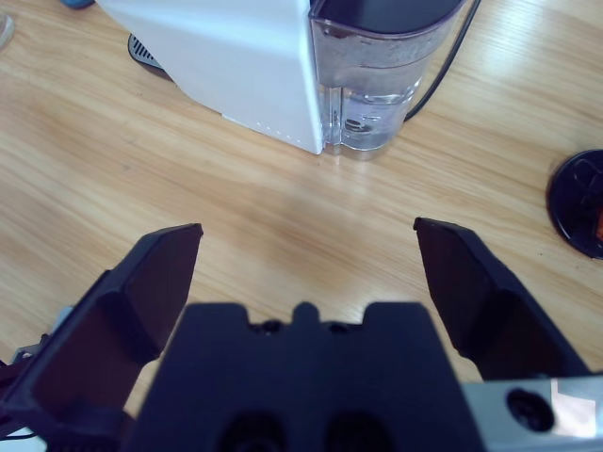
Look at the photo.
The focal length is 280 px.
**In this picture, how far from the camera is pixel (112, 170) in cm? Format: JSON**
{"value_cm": 33.2}

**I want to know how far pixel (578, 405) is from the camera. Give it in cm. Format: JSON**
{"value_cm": 4.3}

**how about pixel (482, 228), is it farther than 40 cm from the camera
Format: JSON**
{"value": false}

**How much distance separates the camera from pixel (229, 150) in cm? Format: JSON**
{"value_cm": 31.9}

